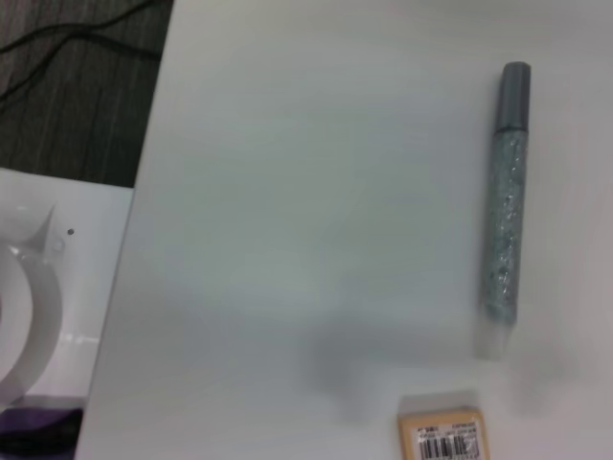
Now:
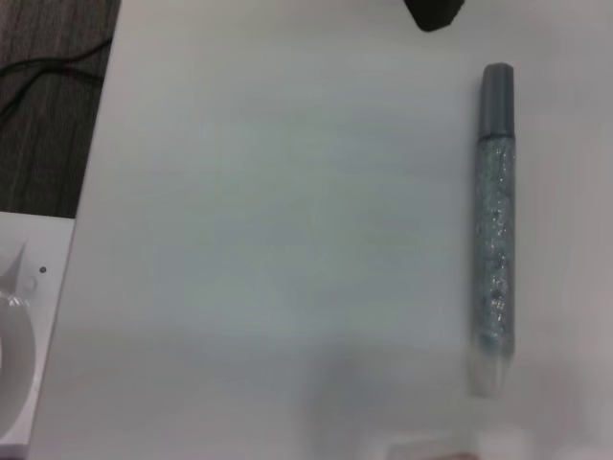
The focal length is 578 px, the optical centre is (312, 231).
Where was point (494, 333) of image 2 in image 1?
[499, 305]
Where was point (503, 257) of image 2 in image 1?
[511, 238]
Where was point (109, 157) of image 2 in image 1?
[164, 134]
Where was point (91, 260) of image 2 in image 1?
[147, 224]
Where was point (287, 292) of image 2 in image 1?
[318, 261]
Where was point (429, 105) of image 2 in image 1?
[452, 97]
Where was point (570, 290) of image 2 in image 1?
[569, 270]
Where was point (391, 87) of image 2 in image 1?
[418, 79]
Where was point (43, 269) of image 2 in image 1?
[71, 231]
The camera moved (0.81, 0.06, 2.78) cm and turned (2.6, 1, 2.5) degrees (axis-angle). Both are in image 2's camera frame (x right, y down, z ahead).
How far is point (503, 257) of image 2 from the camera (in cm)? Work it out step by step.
Same point in image 1: (511, 238)
Lens distortion: small
Corrected for the turn = (511, 238) rotated by (-2.6, -1, -2.5) degrees = (501, 256)
Shift in x = 501 - 503 = -2 px, too small to triangulate
Depth ≈ 21.4 cm
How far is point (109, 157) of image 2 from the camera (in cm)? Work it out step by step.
Same point in image 1: (164, 134)
Lens distortion: small
Corrected for the turn = (164, 134) rotated by (-2.6, -1, -2.5) degrees = (151, 167)
Shift in x = 151 - 109 = 42 px
Pixels from centre = 151 - 312 = -161 px
Depth = (focal length × move right - pixels from centre × move ahead) / shift = (578 × 0.81 - (-161) × 2.78) / 42 = (468.18 - (-447.58)) / 42 = 915.76 / 42 = 21.8 cm
